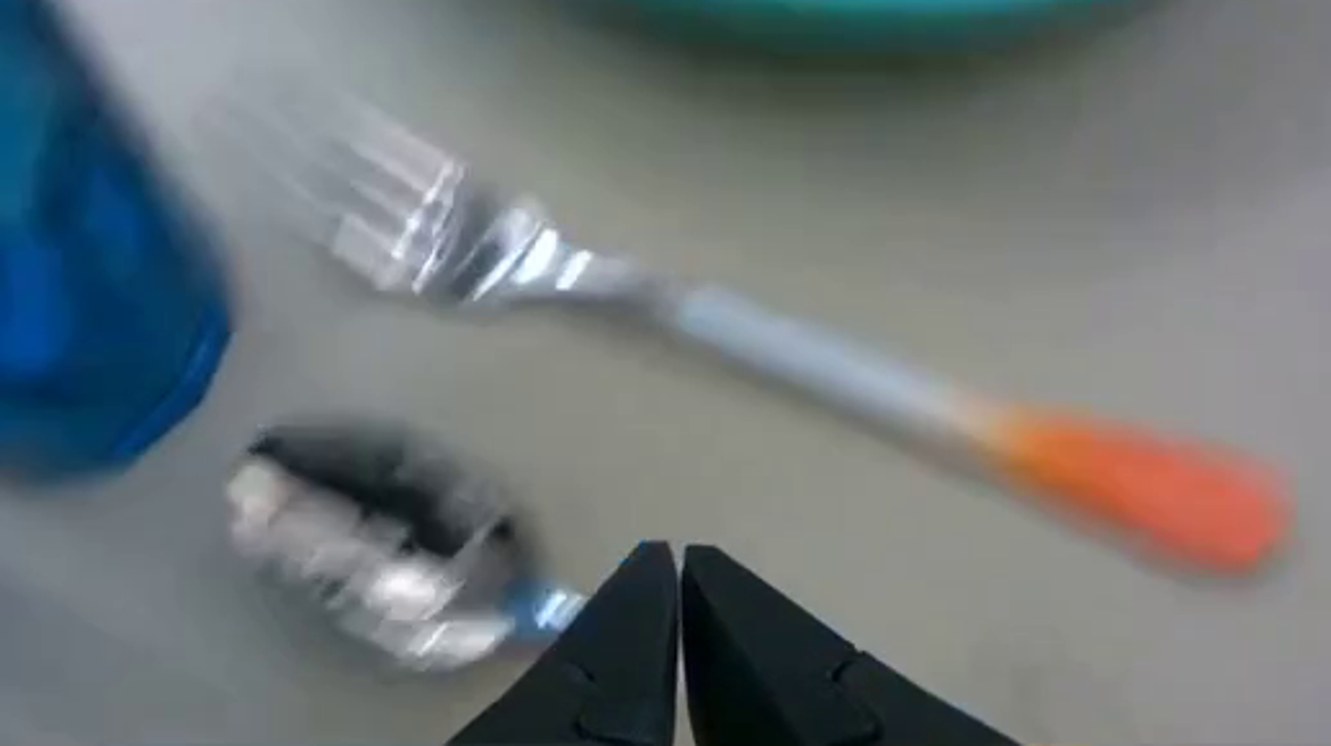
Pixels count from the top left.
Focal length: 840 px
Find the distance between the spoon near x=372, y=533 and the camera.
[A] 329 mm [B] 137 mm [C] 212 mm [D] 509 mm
[B]
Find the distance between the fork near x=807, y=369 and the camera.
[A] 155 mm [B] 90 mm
[A]
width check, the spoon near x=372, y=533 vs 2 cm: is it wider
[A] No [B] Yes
[B]
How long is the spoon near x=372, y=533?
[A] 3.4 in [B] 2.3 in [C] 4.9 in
[B]
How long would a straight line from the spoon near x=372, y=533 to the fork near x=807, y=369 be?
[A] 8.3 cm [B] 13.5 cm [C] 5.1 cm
[A]
